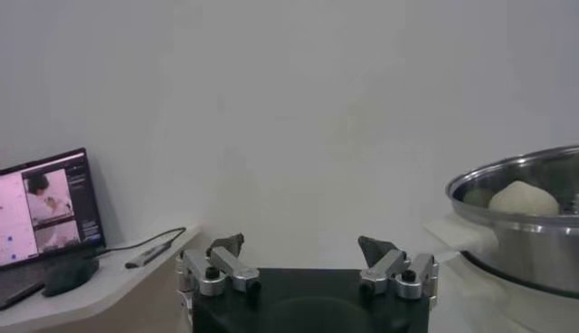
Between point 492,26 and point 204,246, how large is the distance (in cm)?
81.5

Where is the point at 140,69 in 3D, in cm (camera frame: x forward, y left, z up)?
(71.8, 36.5, 23.9)

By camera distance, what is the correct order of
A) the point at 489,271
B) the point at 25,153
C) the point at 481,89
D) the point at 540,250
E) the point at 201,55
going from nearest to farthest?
1. the point at 540,250
2. the point at 489,271
3. the point at 481,89
4. the point at 201,55
5. the point at 25,153

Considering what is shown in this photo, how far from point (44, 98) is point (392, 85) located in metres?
0.86

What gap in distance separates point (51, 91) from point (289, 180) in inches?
25.49

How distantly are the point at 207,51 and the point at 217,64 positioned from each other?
0.130ft

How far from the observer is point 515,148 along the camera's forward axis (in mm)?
634

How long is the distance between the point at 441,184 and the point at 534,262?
0.42 metres

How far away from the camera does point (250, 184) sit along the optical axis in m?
0.71

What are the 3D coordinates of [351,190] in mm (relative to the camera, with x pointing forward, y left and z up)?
(688, -140, -52)

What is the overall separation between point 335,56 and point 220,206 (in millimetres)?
441

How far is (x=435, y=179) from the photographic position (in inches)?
26.13

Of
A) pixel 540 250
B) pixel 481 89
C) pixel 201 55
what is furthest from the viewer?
pixel 201 55

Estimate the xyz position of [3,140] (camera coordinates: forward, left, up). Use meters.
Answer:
(0.775, 0.756, 0.071)

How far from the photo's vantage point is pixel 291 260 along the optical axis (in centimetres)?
71.9

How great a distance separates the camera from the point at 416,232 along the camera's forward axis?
679 mm

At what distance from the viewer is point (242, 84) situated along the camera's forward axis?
692mm

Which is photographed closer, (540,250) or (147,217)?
(540,250)

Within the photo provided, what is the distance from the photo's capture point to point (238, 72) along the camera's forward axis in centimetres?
69.1

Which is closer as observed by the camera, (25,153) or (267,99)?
(267,99)

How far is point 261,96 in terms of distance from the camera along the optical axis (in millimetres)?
690

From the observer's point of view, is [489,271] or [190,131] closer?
[489,271]

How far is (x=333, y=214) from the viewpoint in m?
0.70
